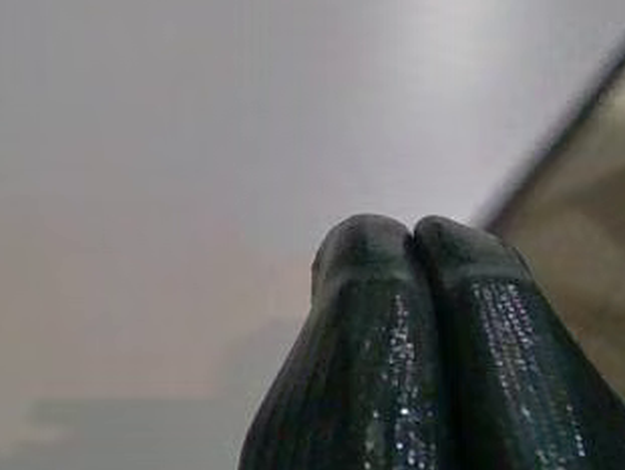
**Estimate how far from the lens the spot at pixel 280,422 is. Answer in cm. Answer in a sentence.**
The estimated depth of the spot at pixel 280,422 from the camera is 6.7 centimeters.

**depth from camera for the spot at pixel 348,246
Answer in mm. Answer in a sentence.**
Looking through the camera, the spot at pixel 348,246 is about 88 millimeters away.

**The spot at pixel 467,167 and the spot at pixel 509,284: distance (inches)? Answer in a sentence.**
The straight-line distance between the spot at pixel 467,167 and the spot at pixel 509,284 is 4.3 inches.

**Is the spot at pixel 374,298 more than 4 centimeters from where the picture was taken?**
Yes

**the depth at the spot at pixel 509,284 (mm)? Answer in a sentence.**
The distance from the camera to the spot at pixel 509,284 is 74 millimeters.

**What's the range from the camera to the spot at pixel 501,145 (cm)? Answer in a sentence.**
Looking through the camera, the spot at pixel 501,145 is about 18.7 centimeters away.

